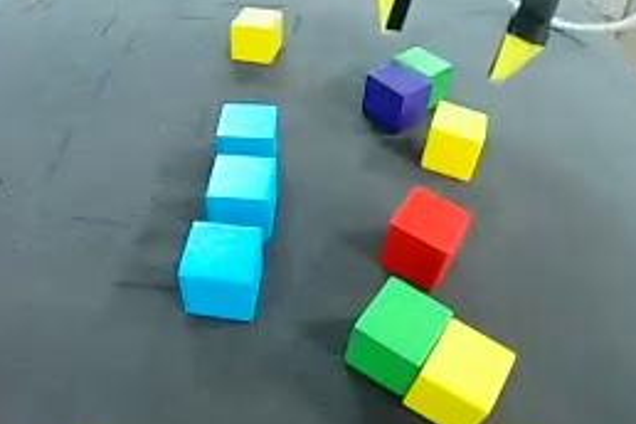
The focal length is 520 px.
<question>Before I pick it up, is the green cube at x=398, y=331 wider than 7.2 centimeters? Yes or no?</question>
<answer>no</answer>
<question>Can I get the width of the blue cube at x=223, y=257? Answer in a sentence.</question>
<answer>It's about 3.2 centimeters across.</answer>
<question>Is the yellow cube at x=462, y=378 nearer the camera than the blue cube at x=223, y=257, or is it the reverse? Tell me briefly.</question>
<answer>Should be the yellow cube.</answer>
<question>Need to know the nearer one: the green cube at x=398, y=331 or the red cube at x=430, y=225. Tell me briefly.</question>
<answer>The green cube, I think.</answer>
